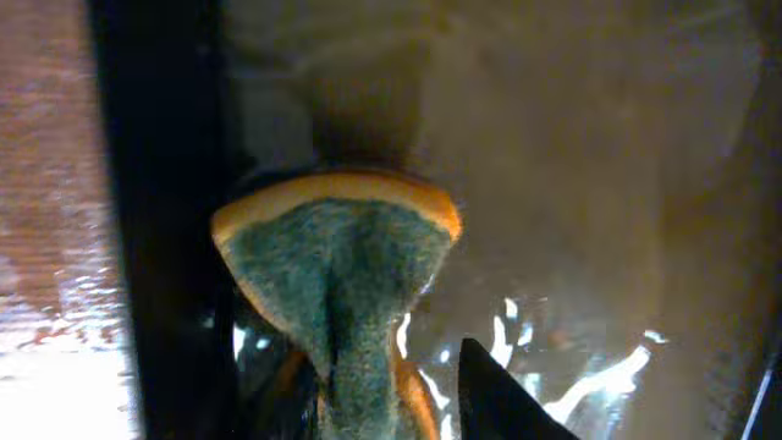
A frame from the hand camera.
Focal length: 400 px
- Q: in the gripper's frame, how should the end effector translate to align with the sponge? Reply in plain English.
- The horizontal and vertical correction to target the sponge is 0.5 in left and 1.1 in up.
- How much distance separates the camera from the sponge? Reply in plain English.
- The range from the camera to the sponge is 3.6 in.
